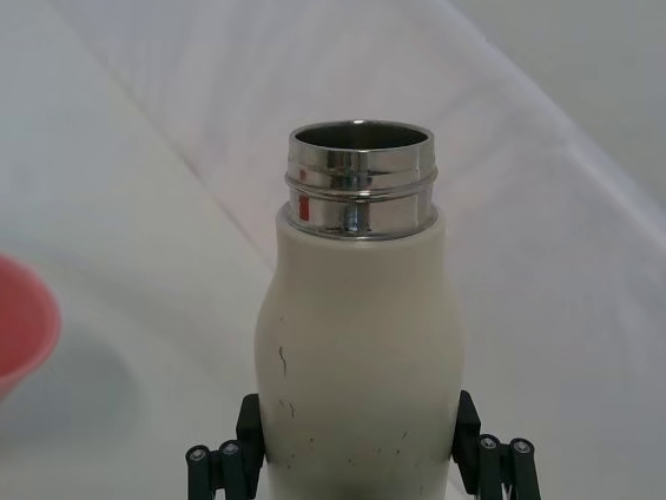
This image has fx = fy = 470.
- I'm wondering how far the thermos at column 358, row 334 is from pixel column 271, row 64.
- 40 centimeters
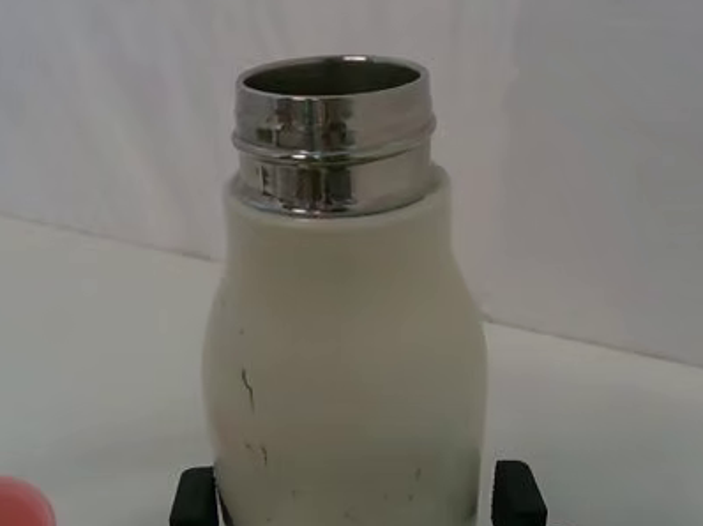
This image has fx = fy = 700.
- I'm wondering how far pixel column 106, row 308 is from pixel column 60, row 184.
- 16 centimeters
